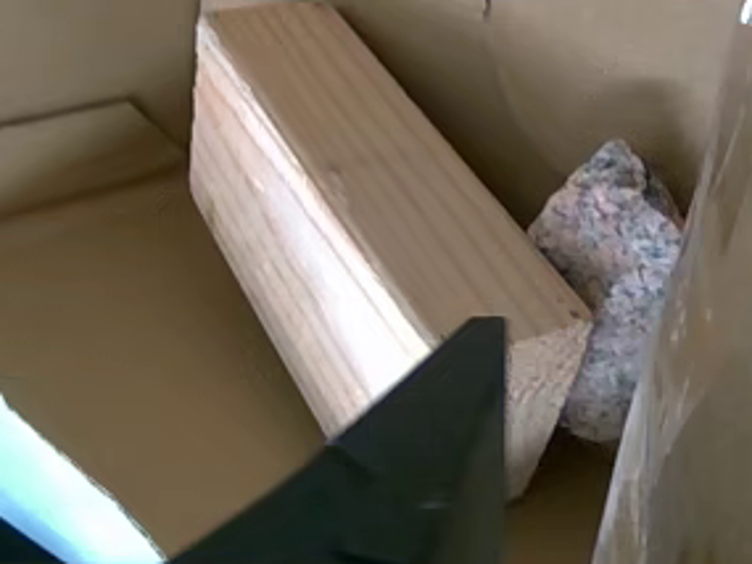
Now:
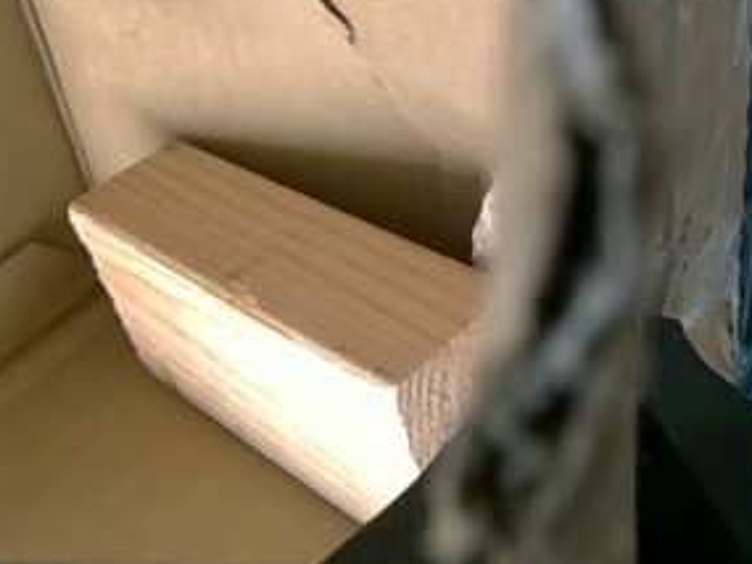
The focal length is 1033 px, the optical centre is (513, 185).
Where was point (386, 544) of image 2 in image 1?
on the gripper
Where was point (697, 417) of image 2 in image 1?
on the gripper
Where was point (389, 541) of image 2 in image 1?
on the gripper
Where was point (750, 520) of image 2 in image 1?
on the gripper
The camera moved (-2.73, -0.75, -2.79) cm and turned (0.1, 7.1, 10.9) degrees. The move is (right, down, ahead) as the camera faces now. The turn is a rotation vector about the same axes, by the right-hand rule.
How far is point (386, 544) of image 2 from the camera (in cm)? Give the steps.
Same point in image 1: it moves with the camera, so can't triangulate
Estimated depth ≈ 6.2 cm
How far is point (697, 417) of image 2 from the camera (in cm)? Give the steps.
Same point in image 1: it moves with the camera, so can't triangulate
Estimated depth ≈ 8.0 cm
